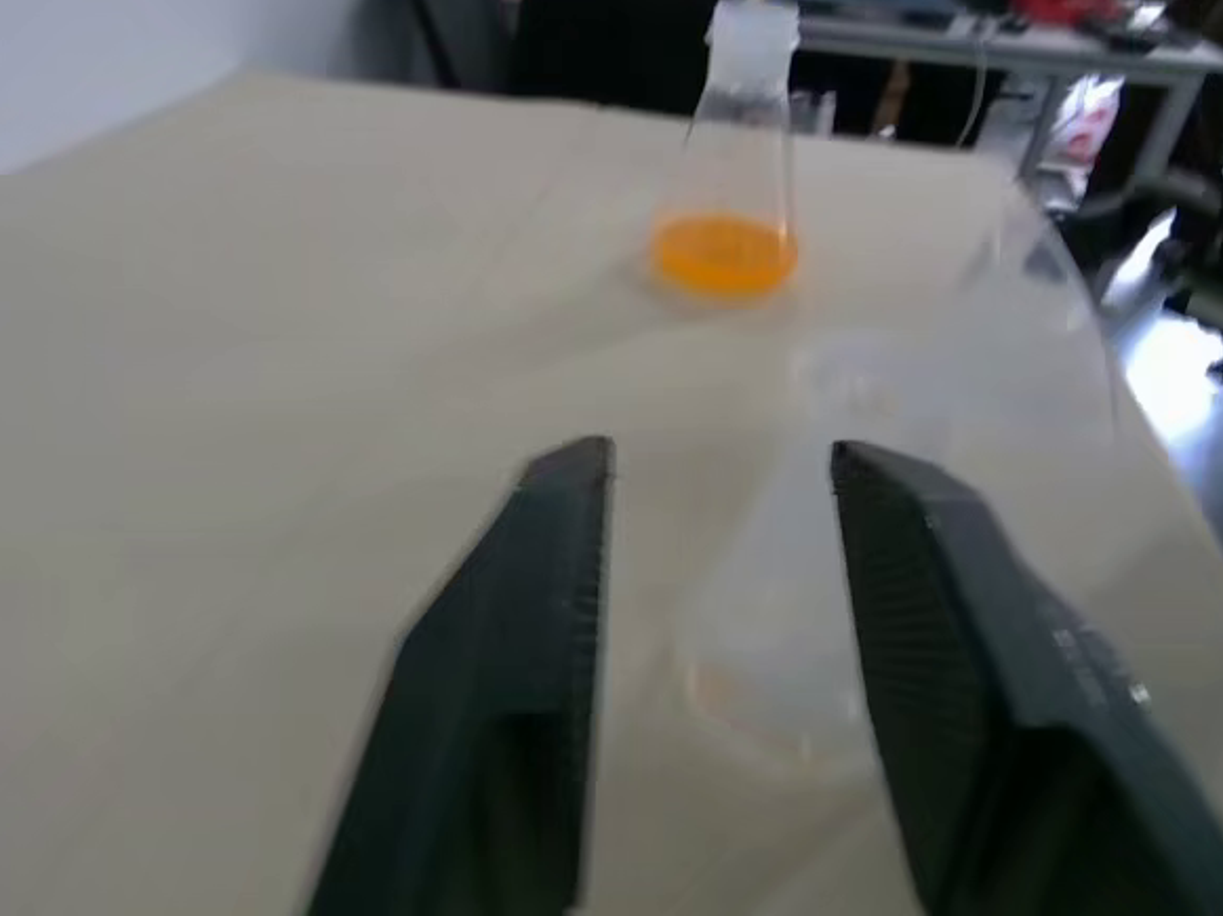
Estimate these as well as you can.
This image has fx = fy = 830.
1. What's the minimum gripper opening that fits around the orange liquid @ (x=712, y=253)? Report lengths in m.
0.048 m
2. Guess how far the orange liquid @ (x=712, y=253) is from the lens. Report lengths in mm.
478 mm
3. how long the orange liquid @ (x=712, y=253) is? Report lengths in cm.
8.8 cm
